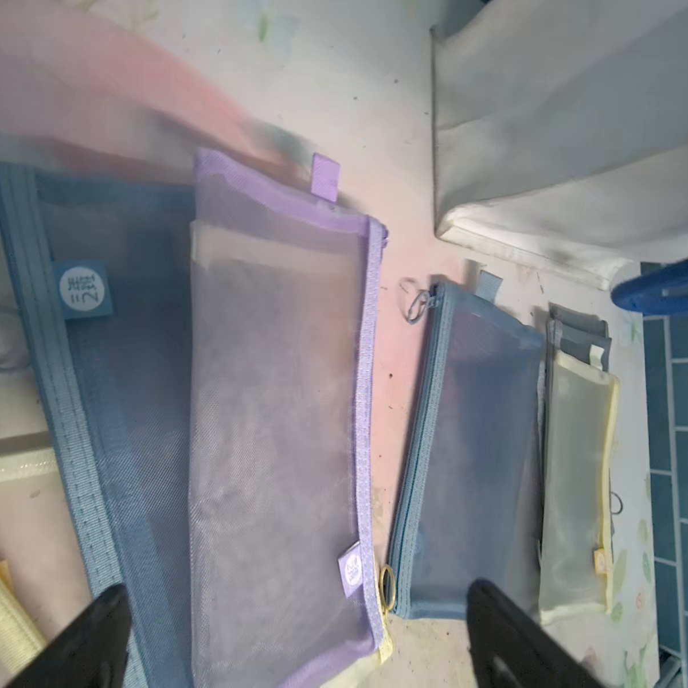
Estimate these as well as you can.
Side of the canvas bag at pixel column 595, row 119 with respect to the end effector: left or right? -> Right
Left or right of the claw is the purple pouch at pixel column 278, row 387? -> Left
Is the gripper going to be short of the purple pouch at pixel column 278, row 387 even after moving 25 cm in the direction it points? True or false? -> False
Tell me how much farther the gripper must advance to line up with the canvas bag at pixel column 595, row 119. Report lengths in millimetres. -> 203 mm
